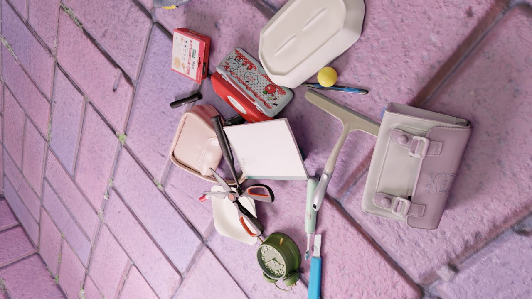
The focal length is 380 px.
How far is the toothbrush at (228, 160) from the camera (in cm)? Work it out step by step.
Edge pixels: (214, 116), (240, 194)
Actual span across the view: about 20.9 cm
Span in the image = sqrt((240 - 214)^2 + (194 - 116)^2) = 82 px
Distance = focal length * actual span / span in the image = 380 * 20.9 / 82 = 96.9 cm
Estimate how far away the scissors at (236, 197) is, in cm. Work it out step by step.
Edge pixels: (210, 170), (272, 191)
Actual span across the view: about 17.1 cm
Span in the image = sqrt((272 - 210)^2 + (191 - 170)^2) = 65 px
Distance = focal length * actual span / span in the image = 380 * 17.1 / 65 = 100.0 cm
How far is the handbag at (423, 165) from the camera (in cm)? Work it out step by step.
Edge pixels: (431, 111), (396, 220)
Actual span across the view: about 20.3 cm
Span in the image = sqrt((431 - 396)^2 + (220 - 111)^2) = 114 px
Distance = focal length * actual span / span in the image = 380 * 20.3 / 114 = 67.7 cm
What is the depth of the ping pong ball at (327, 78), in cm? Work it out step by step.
Edge pixels: (327, 66), (327, 87)
Actual span across the view: about 4.2 cm
Span in the image = 87 - 66 = 21 px
Distance = focal length * actual span / span in the image = 380 * 4.2 / 21 = 76.0 cm
